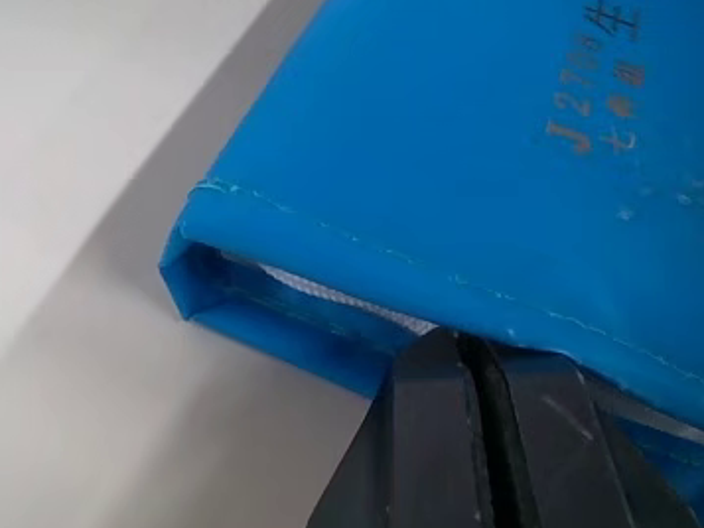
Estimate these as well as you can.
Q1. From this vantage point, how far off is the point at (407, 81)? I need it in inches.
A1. 4.2 in

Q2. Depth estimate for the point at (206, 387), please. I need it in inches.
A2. 4.1 in

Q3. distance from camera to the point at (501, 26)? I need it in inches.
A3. 4.7 in

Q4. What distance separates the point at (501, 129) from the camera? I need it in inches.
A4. 4.1 in

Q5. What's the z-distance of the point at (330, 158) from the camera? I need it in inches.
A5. 3.8 in

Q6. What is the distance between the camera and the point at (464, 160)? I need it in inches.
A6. 3.9 in

